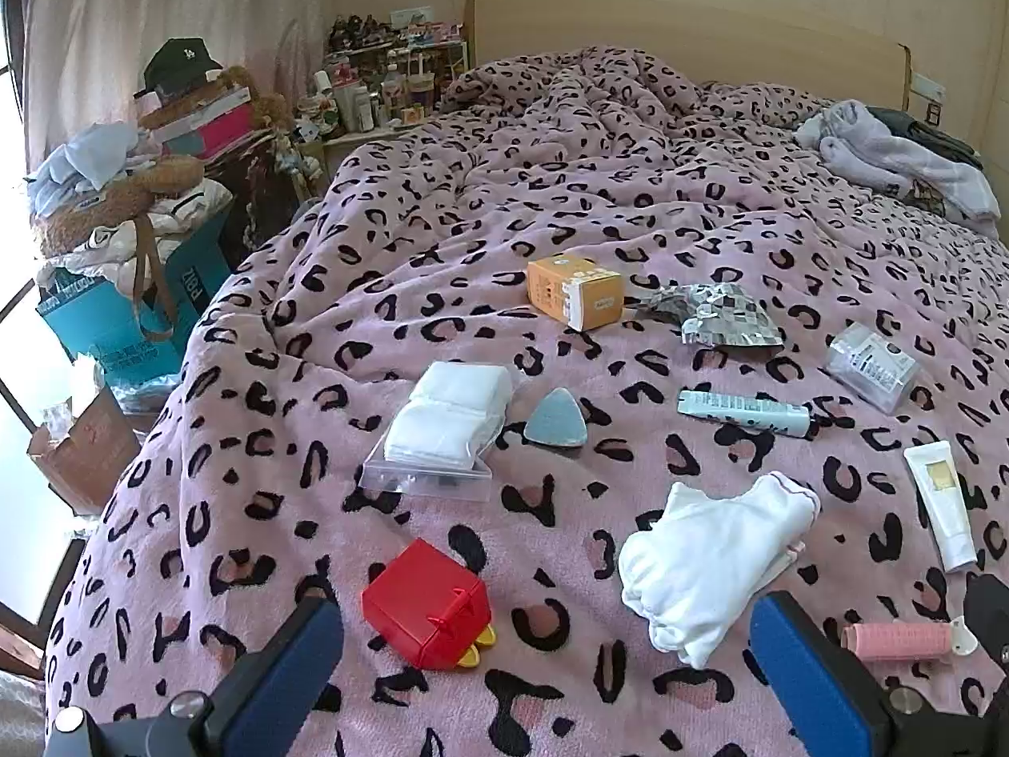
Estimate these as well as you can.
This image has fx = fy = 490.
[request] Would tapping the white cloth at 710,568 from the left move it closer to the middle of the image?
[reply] No.
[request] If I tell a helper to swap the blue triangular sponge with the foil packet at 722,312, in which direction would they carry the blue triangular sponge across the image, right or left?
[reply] Right.
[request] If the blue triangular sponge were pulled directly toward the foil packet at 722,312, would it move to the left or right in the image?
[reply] Right.
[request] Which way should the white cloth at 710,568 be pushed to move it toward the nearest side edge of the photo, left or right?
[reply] Right.
